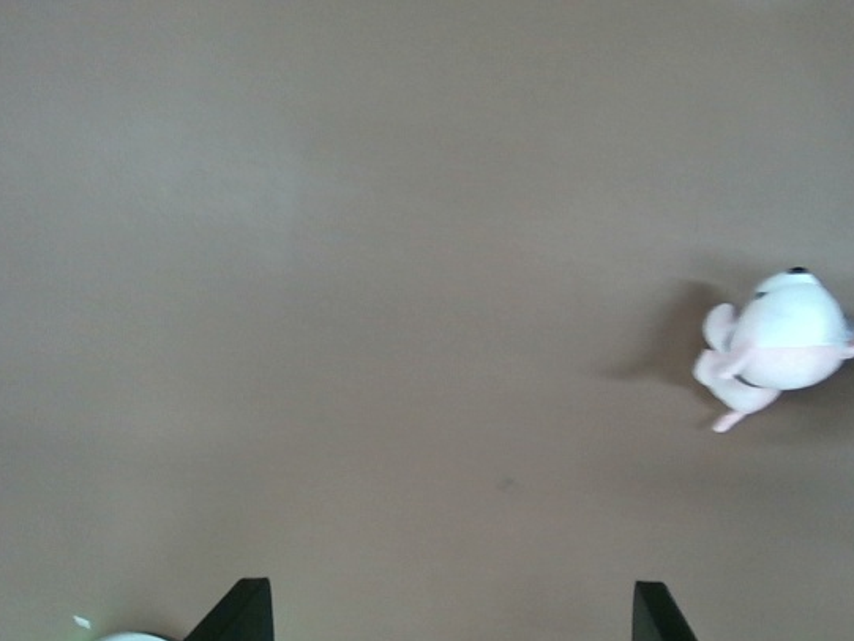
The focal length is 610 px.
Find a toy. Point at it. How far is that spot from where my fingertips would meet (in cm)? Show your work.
Where the fingertips would meet: at (452, 617), depth ≈ 16.4 cm
Toy: at (790, 338), depth ≈ 55.0 cm
Ahead = object depth - fingertip depth = 55.0 - 16.4 = 38.6 cm
Right of the fingertips ≈ 28.0 cm
Down from the fingertips ≈ -10.5 cm
Total distance = sqrt(ahead^2 + right^2 + down^2) = sqrt(38.6^2 + 28.0^2 + (-10.5)^2) = 48.8 cm
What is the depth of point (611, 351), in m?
0.70
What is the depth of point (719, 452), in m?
0.72
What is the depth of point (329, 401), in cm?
69.1
